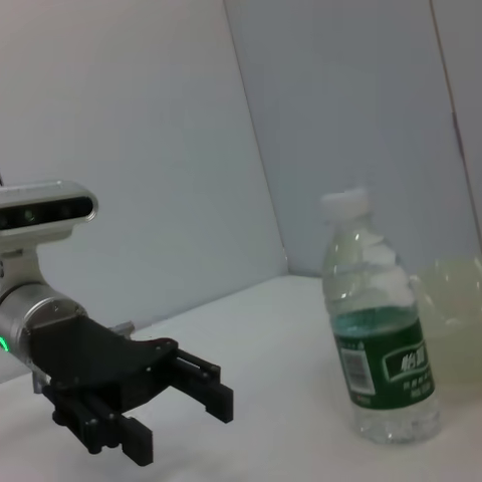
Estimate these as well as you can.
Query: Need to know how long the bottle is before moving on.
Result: 17.9 centimeters.
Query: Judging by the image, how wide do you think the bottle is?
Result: 5.9 centimeters.
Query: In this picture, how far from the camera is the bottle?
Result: 40.4 centimeters.
